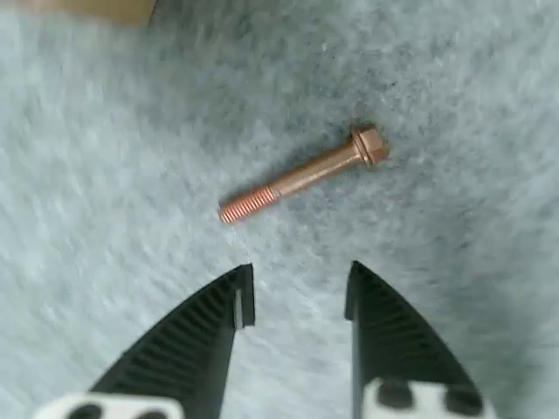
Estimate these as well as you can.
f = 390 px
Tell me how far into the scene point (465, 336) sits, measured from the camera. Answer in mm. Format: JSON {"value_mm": 195}
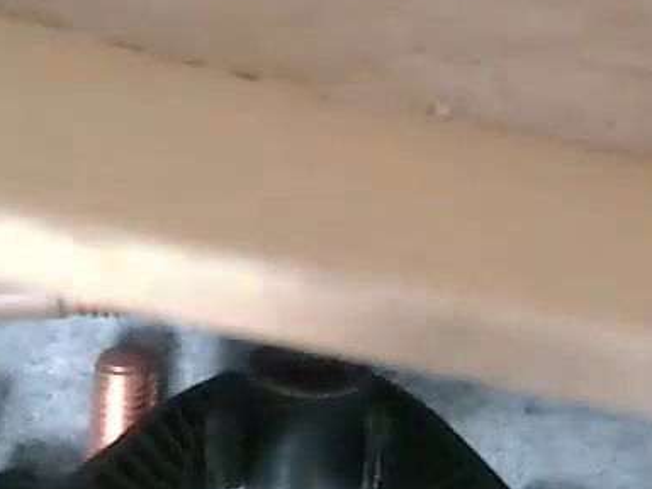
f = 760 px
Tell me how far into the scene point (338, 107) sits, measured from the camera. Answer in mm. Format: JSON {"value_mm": 101}
